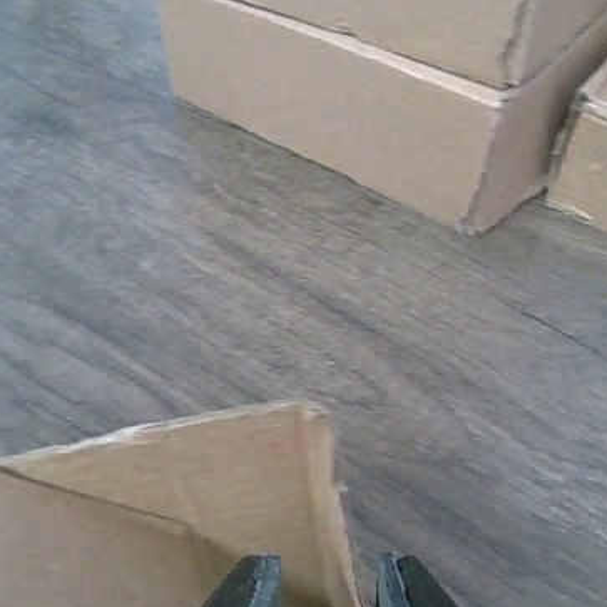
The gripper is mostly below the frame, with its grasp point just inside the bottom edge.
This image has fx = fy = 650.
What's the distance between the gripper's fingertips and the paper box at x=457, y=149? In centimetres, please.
20.1
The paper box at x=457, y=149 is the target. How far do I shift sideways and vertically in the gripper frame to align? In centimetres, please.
right by 5.0, then up by 3.8
